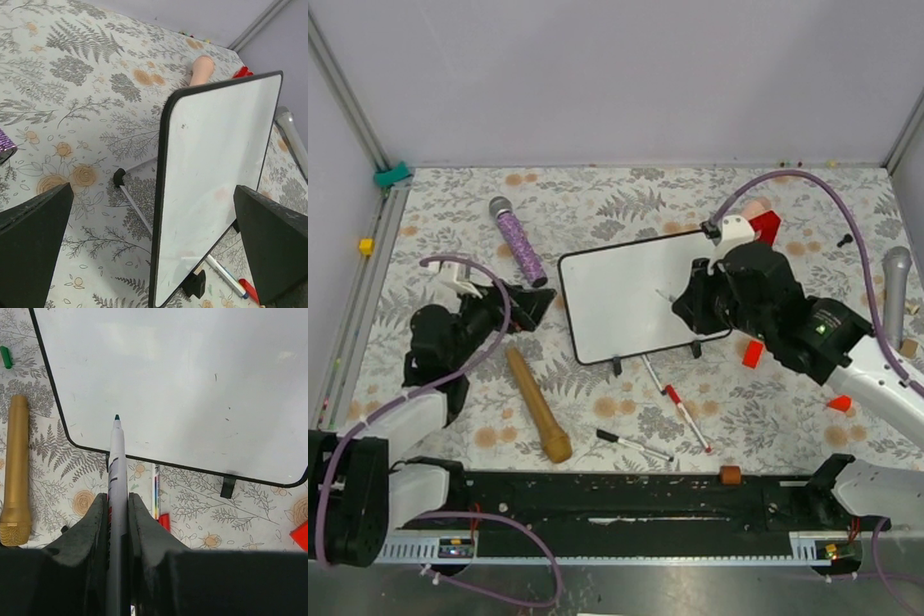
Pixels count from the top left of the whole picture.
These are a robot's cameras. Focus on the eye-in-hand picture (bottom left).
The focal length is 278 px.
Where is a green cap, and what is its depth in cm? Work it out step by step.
Pixel: (6, 357)
Edges: (3, 345), (10, 369)
Size in the image = sqrt((10 - 3)^2 + (369 - 345)^2) = 25 px
Real size: about 4.3 cm
Depth = focal length * real size / size in the image = 278 * 4.3 / 25 = 47.8 cm
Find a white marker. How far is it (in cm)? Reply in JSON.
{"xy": [117, 468], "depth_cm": 14.6}
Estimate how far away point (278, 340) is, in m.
0.217
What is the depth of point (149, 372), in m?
0.278
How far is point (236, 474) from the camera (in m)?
0.326
